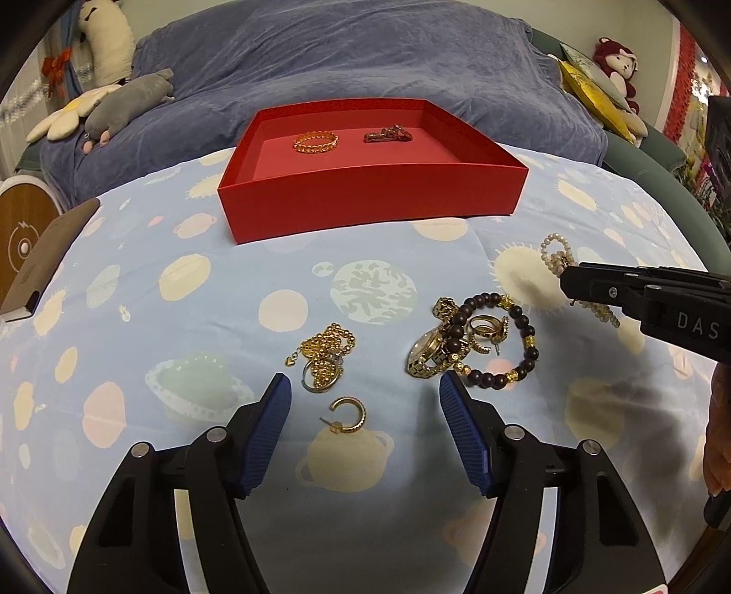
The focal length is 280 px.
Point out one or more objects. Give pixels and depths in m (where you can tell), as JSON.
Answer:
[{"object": "dark watch", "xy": [387, 135], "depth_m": 0.313}, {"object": "gold watch", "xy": [430, 354], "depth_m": 0.140}, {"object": "gold hoop earring", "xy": [348, 414]}, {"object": "dark bead bracelet", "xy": [531, 353]}, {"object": "gold bracelet", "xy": [315, 140]}, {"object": "red box", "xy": [366, 201], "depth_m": 0.192}]

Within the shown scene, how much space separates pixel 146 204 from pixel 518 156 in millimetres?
507

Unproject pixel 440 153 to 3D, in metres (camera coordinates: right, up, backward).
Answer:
(0.090, 0.189, -0.303)

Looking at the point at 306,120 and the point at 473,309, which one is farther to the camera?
the point at 306,120

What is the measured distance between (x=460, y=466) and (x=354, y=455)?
0.161 ft

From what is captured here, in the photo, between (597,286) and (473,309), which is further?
(473,309)

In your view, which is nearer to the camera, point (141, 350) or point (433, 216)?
point (141, 350)

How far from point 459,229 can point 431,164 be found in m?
0.059

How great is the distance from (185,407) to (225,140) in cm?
78.4

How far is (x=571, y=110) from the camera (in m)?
0.738

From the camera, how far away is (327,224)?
20.1 cm

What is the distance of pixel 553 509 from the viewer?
91 millimetres

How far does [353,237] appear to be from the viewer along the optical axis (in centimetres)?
20.1

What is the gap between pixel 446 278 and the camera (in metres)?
0.179

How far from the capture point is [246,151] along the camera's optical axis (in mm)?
233

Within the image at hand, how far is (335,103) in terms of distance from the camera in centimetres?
31.1

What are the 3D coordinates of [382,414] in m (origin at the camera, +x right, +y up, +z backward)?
(0.007, -0.050, -0.126)

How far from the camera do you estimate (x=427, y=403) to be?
0.426 ft
